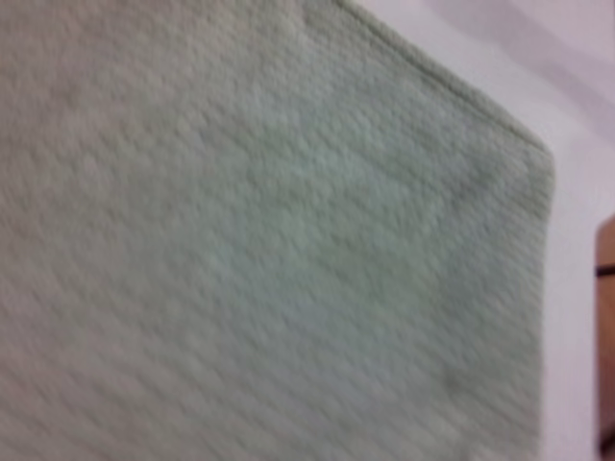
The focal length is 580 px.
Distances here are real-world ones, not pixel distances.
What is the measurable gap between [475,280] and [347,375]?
100 millimetres

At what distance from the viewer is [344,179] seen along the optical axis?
295 mm

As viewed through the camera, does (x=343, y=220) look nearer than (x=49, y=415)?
No

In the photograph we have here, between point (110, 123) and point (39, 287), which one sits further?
point (110, 123)

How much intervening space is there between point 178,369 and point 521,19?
1.369 ft

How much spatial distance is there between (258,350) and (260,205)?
67 millimetres

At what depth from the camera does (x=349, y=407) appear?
0.781 feet

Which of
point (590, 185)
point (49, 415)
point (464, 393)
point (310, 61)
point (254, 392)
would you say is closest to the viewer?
point (49, 415)

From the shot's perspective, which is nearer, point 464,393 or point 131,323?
point 131,323

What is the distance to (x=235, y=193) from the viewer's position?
0.260 metres

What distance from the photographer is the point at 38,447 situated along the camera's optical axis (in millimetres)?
182

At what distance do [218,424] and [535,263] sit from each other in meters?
0.211

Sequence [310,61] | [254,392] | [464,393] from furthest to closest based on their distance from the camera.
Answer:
[310,61] > [464,393] > [254,392]

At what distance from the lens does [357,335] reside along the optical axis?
0.256m

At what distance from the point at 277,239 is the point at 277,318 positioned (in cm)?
3.7

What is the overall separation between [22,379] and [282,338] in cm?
9.6

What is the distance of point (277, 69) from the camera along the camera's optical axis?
0.310 m

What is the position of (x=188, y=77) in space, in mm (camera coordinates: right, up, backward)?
(-53, 74, -278)

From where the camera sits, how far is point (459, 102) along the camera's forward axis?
371mm

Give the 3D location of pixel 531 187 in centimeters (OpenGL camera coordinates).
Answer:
(14.2, 2.8, -36.4)

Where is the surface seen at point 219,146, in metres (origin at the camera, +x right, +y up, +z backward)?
(-0.037, 0.040, -0.268)

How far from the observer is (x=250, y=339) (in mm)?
231

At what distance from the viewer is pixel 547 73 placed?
458 millimetres
